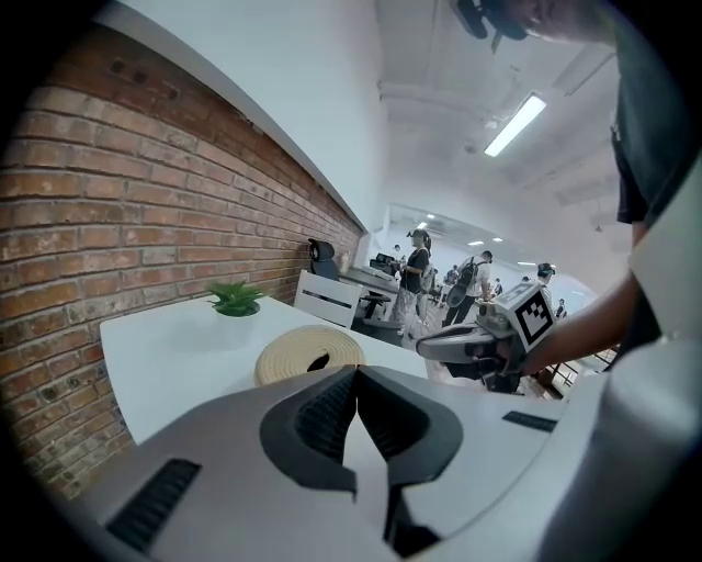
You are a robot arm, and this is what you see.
1. What depth would a depth sensor at the camera report for pixel (505, 314) in cm?
17.8 centimetres.
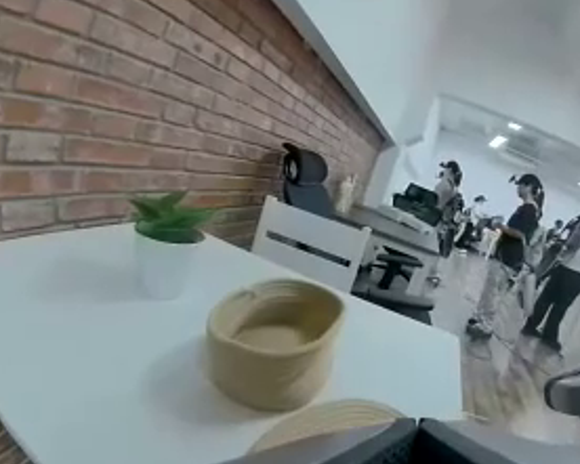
2. What depth would a depth sensor at the camera report for pixel (284, 97) in cm?
131.0 centimetres.
